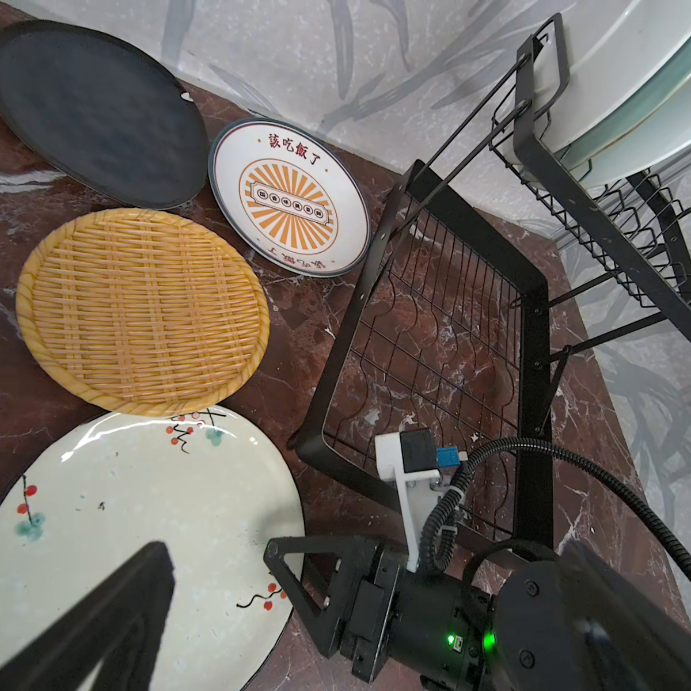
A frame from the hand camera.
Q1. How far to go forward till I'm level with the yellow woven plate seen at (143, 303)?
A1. 24.1 cm.

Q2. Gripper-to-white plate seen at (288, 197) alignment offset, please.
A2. 8.5 cm to the left / 2.7 cm up.

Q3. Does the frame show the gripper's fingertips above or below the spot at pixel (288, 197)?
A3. Below.

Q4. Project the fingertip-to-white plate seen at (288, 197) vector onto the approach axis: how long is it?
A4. 42.4 cm.

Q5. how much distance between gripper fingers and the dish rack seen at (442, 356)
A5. 43.9 cm.

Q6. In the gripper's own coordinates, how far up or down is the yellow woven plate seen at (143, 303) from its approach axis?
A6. 2.8 cm down.

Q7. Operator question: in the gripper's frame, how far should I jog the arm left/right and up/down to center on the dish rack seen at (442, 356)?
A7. 10.9 cm to the right / 15.8 cm down.

